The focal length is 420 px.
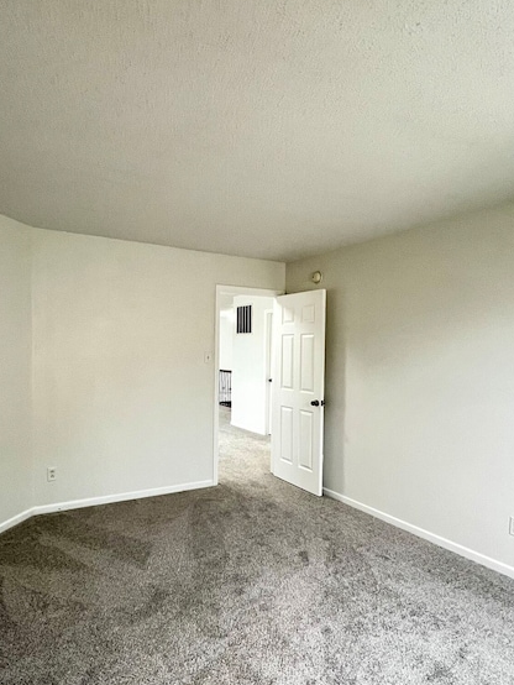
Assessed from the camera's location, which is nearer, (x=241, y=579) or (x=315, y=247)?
(x=241, y=579)

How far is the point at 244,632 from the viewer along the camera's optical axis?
2115mm

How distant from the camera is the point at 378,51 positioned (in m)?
1.50

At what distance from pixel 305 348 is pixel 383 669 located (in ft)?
9.46

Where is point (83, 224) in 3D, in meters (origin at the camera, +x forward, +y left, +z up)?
(3.38, 1.43, 0.96)

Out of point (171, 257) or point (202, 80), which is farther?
point (171, 257)

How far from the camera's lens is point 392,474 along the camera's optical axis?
365 cm

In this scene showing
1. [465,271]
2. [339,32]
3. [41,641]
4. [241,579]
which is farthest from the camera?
[465,271]

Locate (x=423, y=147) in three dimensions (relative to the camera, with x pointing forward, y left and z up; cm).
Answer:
(219, -80, 95)

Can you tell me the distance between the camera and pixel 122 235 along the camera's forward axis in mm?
3732

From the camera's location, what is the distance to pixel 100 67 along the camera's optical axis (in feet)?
4.95

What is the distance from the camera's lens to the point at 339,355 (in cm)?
424

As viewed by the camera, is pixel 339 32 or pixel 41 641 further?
pixel 41 641

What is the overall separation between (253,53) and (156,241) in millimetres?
2654

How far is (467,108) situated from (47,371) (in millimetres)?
3397

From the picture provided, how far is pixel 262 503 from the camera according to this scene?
157 inches

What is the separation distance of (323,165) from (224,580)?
2.54 metres

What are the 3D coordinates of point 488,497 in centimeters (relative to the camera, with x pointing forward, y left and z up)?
(299, -158, -108)

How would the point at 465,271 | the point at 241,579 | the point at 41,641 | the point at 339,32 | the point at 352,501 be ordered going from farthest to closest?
1. the point at 352,501
2. the point at 465,271
3. the point at 241,579
4. the point at 41,641
5. the point at 339,32

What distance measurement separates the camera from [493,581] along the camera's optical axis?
2.76 metres

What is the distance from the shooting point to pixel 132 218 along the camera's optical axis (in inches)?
127

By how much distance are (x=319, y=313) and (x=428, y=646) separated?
2.80 m

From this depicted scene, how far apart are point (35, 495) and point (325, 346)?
3027 millimetres
